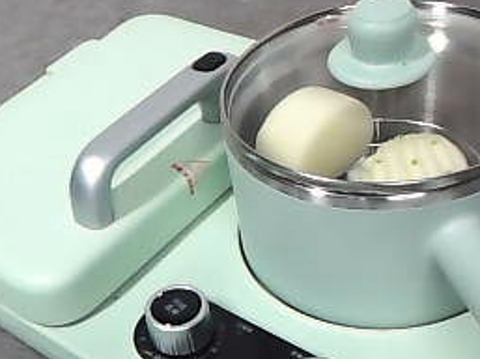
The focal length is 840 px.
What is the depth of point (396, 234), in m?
0.372
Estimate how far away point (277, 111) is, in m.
0.445
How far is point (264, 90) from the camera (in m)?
0.453
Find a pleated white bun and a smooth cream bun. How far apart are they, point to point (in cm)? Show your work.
Pleated white bun: at (413, 157), depth ≈ 40.7 cm
Smooth cream bun: at (310, 131), depth ≈ 43.4 cm
Gap in the image plane ≈ 4.8 cm
Depth gap = 43.4 - 40.7 = 2.7 cm
Distance = √(gap in the image plane² + depth gap²) = √(4.8² + 2.7²) = 5.5 cm
